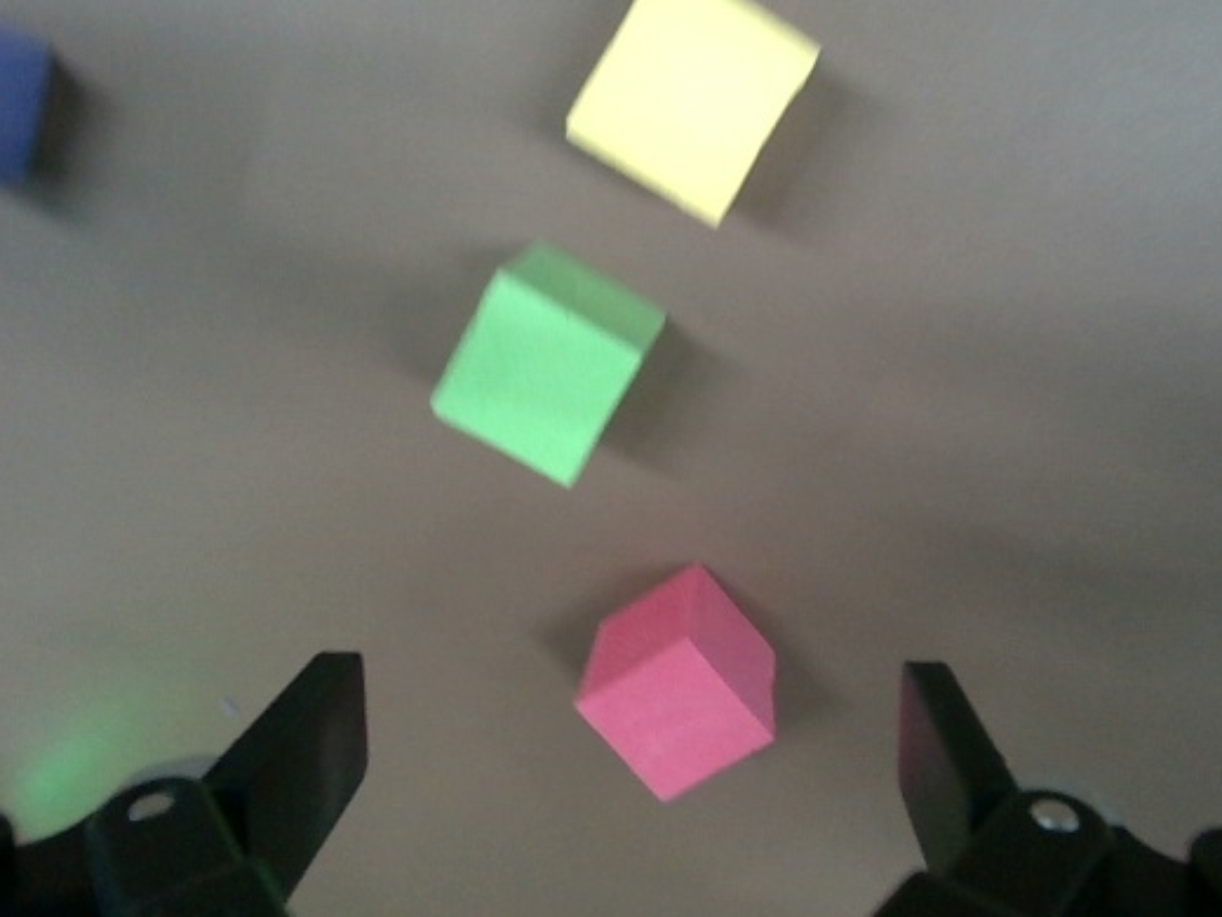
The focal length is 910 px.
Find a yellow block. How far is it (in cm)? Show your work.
Position in the image: (680, 104)
Opposite edges: (613, 40), (768, 133)
Size in pixels = √((768 − 613)² + (133 − 40)²) = 181 px
Actual size ≈ 5.8 cm
Distance from the camera = focal length × actual size ÷ size in pixels = 910 × 5.8 ÷ 181 = 29.2 cm
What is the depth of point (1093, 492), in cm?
38.6
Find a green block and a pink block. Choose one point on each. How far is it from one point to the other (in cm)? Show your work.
Green block: pixel (546, 363), depth ≈ 32.6 cm
Pink block: pixel (675, 692), depth ≈ 36.4 cm
Offset in the image plane ≈ 14.0 cm
Depth offset = 36.4 − 32.6 = 3.8 cm
Straight-line distance = √(offset in the image plane² + depth offset²) = √(14.0² + 3.8²) = 14.5 cm
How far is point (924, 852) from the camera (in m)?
0.132
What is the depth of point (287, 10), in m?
0.352
